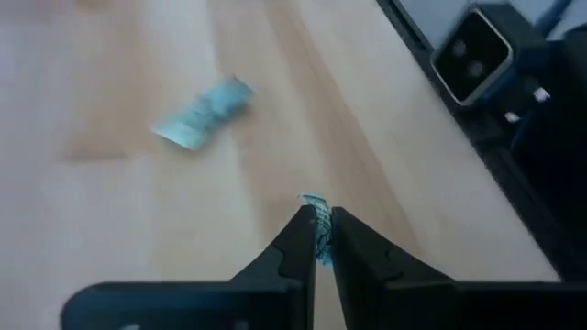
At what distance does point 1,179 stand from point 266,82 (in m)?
0.145

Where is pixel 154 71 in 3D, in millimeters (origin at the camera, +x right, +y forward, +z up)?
(-89, 184, 61)

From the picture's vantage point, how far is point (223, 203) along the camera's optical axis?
0.483 ft

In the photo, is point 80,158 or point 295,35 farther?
point 295,35

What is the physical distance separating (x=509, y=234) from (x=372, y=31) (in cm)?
16.7

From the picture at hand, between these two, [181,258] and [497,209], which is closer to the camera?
[181,258]

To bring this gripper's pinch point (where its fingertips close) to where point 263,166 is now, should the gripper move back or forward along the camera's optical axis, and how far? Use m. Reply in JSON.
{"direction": "forward", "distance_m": 0.051}

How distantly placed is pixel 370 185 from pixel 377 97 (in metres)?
0.066

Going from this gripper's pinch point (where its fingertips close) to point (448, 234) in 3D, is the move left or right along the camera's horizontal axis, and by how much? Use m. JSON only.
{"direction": "right", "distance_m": 0.069}

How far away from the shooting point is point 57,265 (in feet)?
0.412

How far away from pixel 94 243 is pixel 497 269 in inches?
7.54

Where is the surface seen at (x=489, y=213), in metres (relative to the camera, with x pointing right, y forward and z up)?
(0.106, 0.161, -0.025)

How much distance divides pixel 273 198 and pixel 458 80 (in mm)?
131

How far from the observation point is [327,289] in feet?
0.436

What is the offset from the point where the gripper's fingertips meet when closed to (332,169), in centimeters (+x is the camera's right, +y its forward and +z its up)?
(1.0, 5.4, 1.8)

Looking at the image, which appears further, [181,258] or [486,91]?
[486,91]

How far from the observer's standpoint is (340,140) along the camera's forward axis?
174mm

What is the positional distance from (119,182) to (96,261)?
38mm

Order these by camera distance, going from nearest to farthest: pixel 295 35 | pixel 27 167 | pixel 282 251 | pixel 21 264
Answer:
1. pixel 282 251
2. pixel 21 264
3. pixel 27 167
4. pixel 295 35

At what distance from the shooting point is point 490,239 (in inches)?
6.04

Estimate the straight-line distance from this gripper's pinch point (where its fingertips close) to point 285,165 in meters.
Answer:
0.058

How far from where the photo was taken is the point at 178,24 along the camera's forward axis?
20.8 centimetres

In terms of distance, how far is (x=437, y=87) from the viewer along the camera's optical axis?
0.652ft

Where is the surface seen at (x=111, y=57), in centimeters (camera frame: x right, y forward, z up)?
(-11.7, 18.6, 7.0)

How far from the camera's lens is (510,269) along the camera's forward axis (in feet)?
0.481

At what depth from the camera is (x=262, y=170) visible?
159 mm

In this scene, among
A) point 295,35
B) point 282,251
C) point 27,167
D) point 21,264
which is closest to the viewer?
point 282,251
